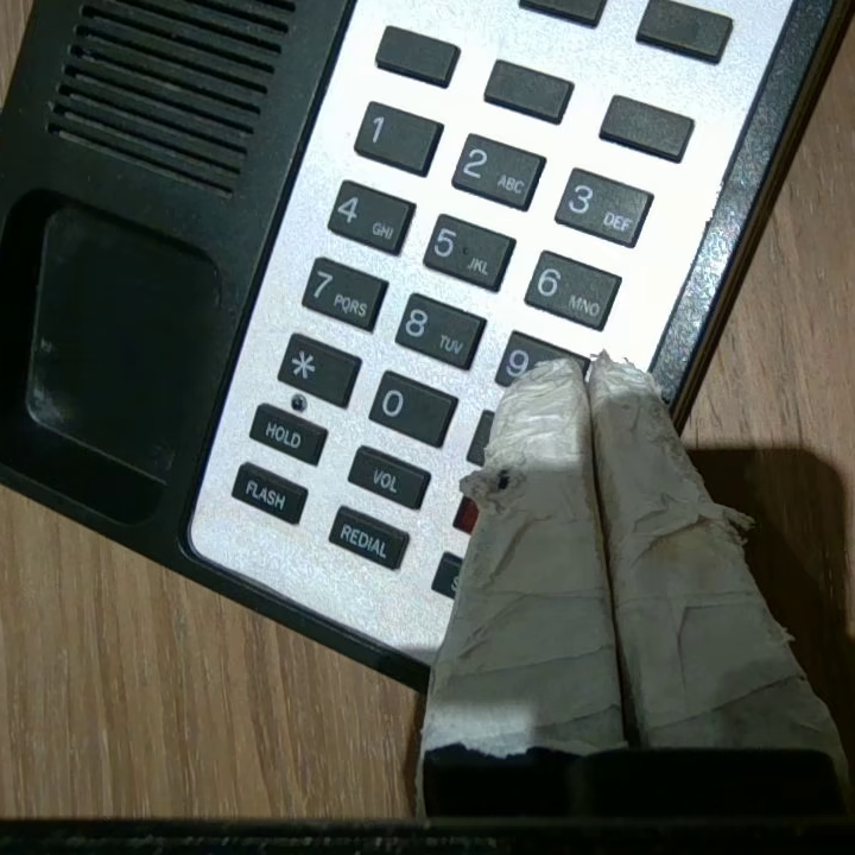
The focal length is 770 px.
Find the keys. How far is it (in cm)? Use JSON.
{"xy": [445, 251], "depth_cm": 14.0}
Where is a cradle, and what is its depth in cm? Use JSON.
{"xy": [113, 309], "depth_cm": 16.6}
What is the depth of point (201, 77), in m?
0.15
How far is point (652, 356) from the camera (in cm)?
13.5
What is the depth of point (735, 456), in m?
0.17
